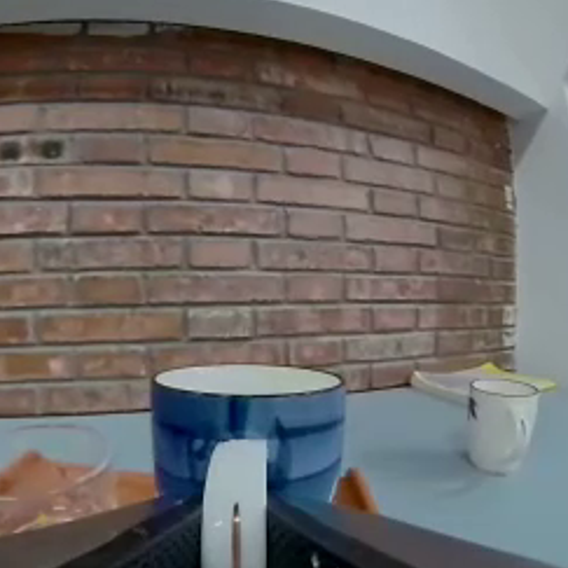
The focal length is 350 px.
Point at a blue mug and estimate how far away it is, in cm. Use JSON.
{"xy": [246, 424], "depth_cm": 11.3}
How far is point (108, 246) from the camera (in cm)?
53.6
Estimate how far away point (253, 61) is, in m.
0.561
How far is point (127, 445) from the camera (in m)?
0.454
